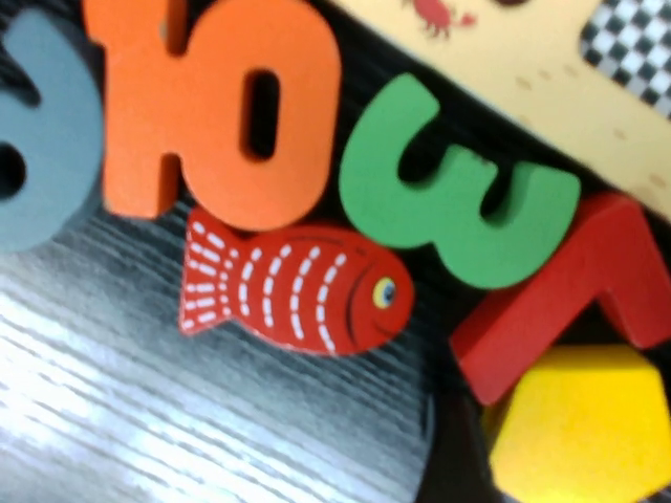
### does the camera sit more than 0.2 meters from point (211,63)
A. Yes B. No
B

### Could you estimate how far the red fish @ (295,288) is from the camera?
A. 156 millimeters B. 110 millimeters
B

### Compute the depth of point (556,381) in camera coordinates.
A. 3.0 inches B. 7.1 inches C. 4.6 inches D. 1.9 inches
C

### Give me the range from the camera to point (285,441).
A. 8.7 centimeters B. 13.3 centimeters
B

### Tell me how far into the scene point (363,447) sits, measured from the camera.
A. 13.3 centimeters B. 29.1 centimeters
A

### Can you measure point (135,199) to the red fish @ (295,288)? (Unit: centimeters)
3.1 centimeters

